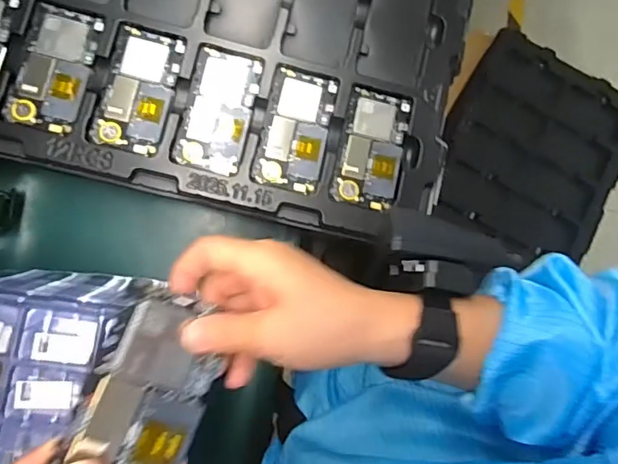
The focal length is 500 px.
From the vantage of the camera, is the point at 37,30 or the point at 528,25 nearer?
the point at 37,30

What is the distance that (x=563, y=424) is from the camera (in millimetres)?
276

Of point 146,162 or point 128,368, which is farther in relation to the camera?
point 146,162

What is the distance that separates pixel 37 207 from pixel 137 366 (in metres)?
0.345

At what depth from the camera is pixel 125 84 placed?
0.504 metres

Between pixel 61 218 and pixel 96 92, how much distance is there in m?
0.150

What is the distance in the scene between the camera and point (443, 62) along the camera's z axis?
541 millimetres

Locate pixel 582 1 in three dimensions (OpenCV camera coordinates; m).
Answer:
(0.791, -0.671, 1.398)

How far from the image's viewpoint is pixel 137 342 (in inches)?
11.12

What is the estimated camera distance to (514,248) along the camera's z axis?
3.131 ft

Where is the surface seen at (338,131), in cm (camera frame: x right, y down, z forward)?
(3.2, -11.0, 53.4)

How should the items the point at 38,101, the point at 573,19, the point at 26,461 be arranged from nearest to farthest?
the point at 26,461 → the point at 38,101 → the point at 573,19

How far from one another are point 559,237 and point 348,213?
0.622 m

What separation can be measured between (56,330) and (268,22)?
0.364 m

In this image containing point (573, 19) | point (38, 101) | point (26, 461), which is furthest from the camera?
point (573, 19)

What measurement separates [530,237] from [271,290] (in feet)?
2.671

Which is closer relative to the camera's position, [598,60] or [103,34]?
[103,34]

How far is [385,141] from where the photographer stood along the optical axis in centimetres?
53.8

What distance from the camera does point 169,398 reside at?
0.292m

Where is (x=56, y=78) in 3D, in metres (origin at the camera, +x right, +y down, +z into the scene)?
(-0.251, -0.154, 0.491)

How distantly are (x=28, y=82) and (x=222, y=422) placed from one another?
408 millimetres

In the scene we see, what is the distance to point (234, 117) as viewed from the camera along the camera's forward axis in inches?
20.43

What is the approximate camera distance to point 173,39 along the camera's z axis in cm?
51.1
